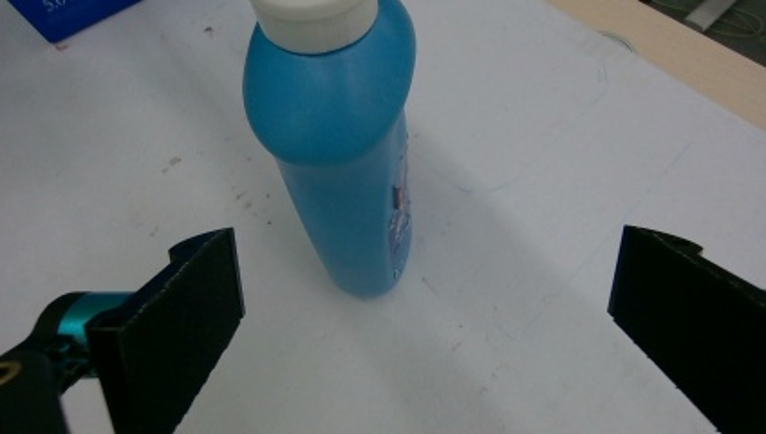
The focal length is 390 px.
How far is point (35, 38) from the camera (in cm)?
35.8
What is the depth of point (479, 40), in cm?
33.4
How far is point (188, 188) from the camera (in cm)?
28.2
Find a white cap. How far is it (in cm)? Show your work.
Pixel: (309, 26)
Edges: (261, 27), (371, 27)
Size in the image = 371 - 261 = 110 px
Physical size: about 2.7 cm
Depth = focal length * physical size / size in the image = 390 * 2.7 / 110 = 9.6 cm
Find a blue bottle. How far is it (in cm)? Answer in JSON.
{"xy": [331, 55], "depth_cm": 9.9}
